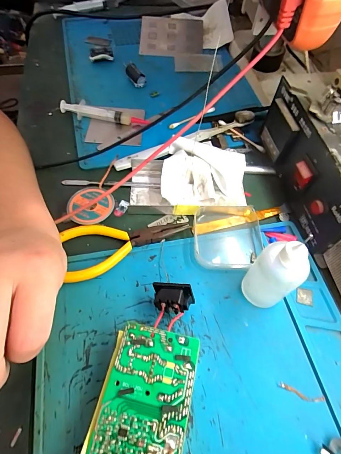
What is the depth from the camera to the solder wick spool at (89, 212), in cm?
28.0
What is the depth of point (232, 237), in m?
0.26
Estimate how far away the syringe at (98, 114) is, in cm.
34.9
